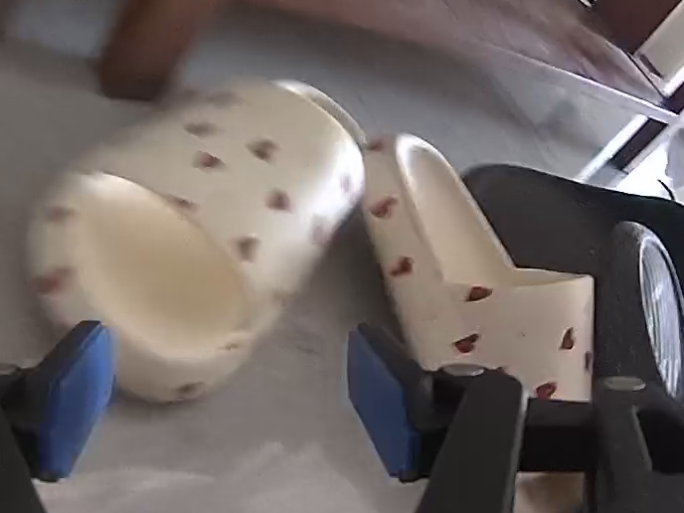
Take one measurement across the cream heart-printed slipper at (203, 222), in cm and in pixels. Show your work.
Real size ≈ 9.8 cm
Edges: (113, 136), (288, 303)
Apparent size = sqrt((288 - 113)^2 + (303 - 136)^2) = 242 px
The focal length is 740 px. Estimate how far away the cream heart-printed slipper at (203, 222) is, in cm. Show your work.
Distance from the camera = focal length * real size / apparent size = 740 * 9.8 / 242 = 30.0 cm
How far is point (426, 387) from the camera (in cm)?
9.8
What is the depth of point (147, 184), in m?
0.281
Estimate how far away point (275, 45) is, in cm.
54.2
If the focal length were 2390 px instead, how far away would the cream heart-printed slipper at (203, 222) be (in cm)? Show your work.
Distance from the camera = focal length * real size / apparent size = 2390 * 9.8 / 242 = 96.8 cm
